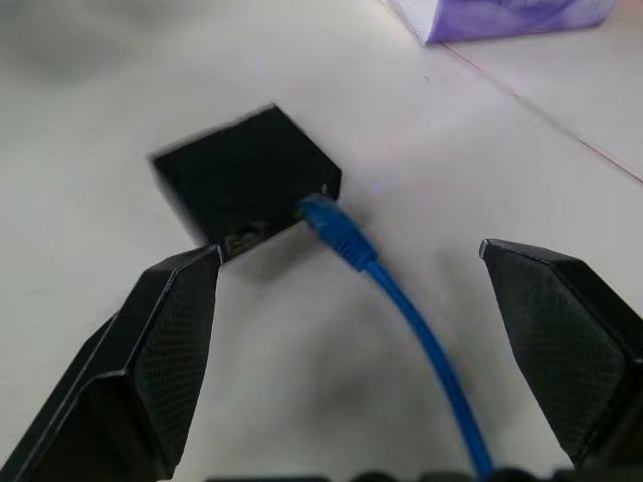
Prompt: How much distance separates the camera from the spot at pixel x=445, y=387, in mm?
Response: 114 mm.

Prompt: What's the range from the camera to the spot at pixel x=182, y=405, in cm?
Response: 7.2 cm.

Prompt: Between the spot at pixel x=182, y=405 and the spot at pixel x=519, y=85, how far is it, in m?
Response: 0.209 m.

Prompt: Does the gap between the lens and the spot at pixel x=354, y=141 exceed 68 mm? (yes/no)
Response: Yes.

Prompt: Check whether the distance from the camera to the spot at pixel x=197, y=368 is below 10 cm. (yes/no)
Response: Yes.

